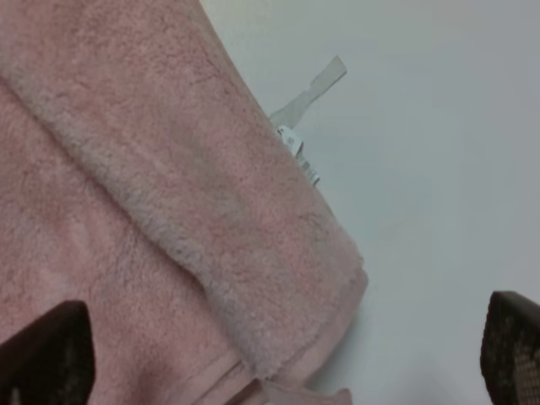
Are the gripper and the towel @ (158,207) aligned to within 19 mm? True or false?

False.

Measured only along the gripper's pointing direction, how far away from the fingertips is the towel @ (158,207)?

About 34 mm.

